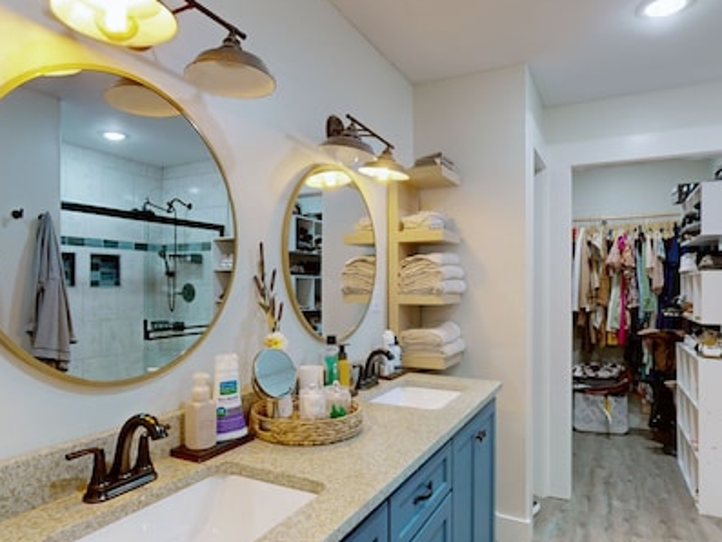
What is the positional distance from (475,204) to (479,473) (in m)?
1.42

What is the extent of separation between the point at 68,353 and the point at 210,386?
42 cm

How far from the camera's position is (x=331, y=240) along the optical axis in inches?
83.6

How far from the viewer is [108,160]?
1.23 meters

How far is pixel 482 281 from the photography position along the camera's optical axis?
2740 millimetres

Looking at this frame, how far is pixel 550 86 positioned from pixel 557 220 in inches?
31.6

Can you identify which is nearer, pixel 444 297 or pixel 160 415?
pixel 160 415

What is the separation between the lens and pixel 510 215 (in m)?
2.68

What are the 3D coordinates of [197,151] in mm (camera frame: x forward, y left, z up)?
(1439, 466, 337)

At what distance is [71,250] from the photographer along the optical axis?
114 cm

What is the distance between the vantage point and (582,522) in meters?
2.83

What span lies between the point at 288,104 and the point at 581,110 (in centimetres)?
214

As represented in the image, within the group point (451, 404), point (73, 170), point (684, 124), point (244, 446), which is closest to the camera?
point (73, 170)

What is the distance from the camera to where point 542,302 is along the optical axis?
3.14 m

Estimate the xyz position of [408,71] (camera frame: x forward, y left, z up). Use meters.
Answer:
(2.78, -0.26, 1.08)

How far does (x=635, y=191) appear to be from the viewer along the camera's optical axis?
185 inches

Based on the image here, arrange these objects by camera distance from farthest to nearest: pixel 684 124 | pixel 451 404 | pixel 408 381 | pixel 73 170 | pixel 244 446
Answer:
pixel 684 124 → pixel 408 381 → pixel 451 404 → pixel 244 446 → pixel 73 170

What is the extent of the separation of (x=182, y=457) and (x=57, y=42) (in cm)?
102

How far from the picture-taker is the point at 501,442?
8.79 ft

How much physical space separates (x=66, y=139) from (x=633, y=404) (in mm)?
4946

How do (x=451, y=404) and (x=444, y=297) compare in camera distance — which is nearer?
(x=451, y=404)

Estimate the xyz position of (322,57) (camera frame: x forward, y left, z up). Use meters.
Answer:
(2.07, 0.16, 0.87)

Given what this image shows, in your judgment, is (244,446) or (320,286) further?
(320,286)
